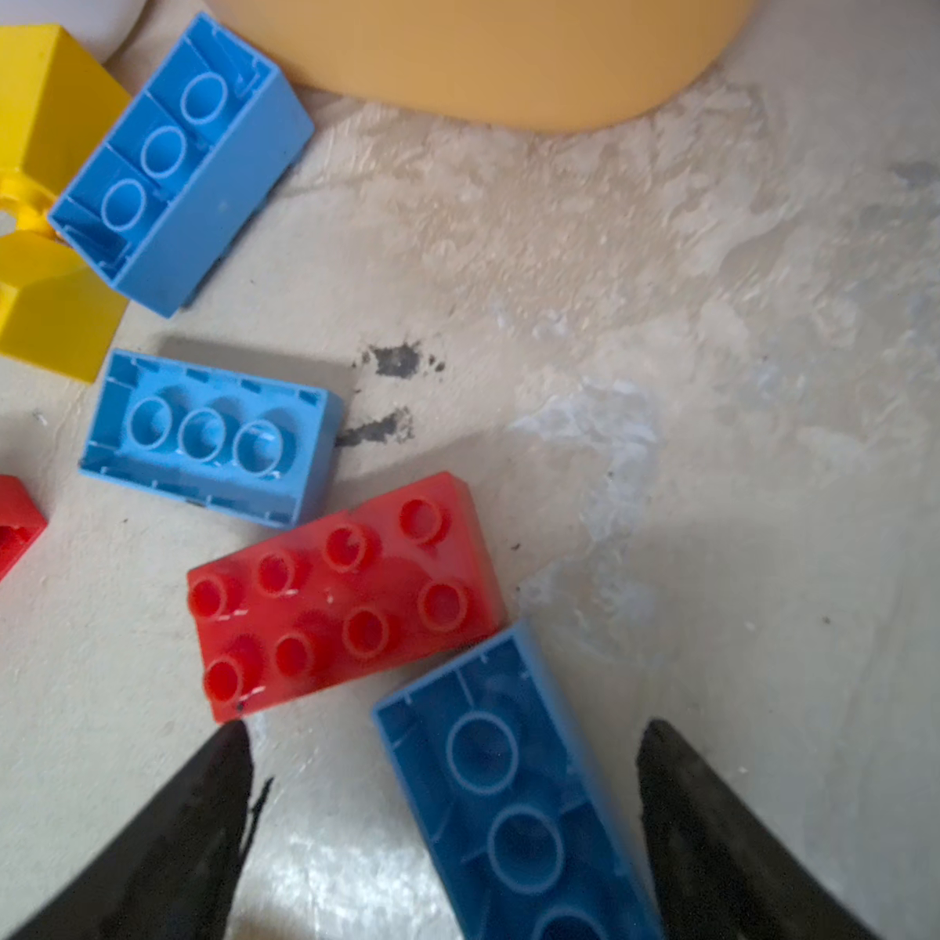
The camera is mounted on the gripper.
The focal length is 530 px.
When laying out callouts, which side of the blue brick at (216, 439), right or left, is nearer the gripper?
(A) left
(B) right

(B) right

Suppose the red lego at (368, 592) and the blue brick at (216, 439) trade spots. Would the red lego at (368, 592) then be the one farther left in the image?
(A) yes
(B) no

(A) yes

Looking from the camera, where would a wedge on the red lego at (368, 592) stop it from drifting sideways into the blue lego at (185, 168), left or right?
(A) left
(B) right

(A) left

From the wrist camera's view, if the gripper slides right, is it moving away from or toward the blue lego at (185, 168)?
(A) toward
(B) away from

(B) away from

